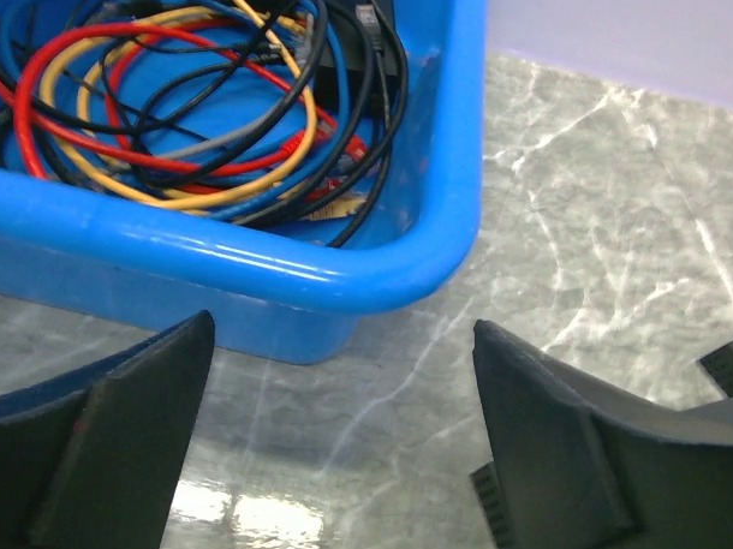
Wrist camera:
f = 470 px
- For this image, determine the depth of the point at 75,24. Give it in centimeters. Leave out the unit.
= 33.0
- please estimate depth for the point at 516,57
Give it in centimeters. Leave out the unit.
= 44.2
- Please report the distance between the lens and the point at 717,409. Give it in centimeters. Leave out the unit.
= 23.3
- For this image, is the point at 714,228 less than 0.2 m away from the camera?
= No.
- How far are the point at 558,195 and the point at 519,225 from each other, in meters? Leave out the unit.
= 0.049
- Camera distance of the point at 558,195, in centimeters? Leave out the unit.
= 34.1
